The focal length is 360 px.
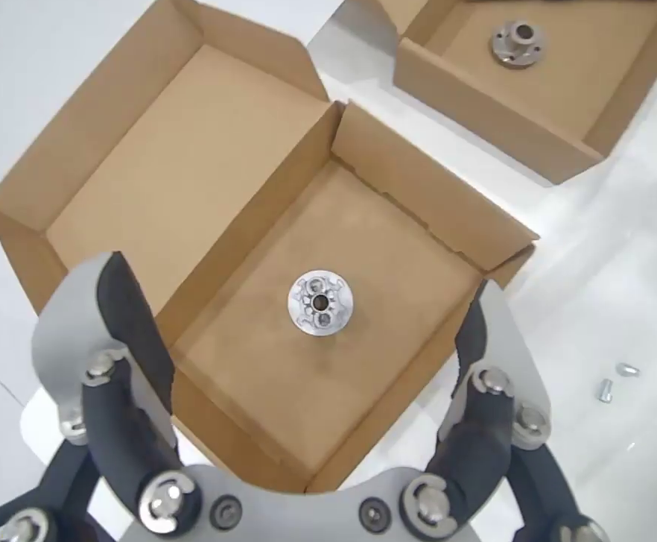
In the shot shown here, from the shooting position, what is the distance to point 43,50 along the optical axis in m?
1.079

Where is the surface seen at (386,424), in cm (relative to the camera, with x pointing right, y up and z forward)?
(4.8, -12.8, 30.6)

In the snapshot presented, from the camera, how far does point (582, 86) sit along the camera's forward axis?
39.4 cm

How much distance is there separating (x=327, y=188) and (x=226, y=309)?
17.0 cm

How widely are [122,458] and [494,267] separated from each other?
0.352m

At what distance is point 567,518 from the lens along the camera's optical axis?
7.3cm

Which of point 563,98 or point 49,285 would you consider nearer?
point 49,285

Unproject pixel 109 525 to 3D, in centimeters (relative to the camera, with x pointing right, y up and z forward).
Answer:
(-23.1, -27.2, 34.4)

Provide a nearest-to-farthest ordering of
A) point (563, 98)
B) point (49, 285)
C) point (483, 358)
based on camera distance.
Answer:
point (483, 358) < point (49, 285) < point (563, 98)

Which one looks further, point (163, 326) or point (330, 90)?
point (330, 90)

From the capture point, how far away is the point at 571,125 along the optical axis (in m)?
0.391

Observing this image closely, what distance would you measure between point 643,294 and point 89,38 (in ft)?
5.049

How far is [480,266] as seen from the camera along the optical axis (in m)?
0.375

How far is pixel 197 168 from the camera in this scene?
36.8cm

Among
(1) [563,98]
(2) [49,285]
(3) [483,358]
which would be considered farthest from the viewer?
(1) [563,98]

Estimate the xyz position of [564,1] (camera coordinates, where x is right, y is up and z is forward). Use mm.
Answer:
(267, 304, 405)

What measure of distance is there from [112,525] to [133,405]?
1.326 ft

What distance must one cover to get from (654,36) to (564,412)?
40.7 cm

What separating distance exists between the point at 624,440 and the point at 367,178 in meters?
0.360

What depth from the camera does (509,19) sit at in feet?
1.327

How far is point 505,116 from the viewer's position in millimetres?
337

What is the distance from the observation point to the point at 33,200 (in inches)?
14.31
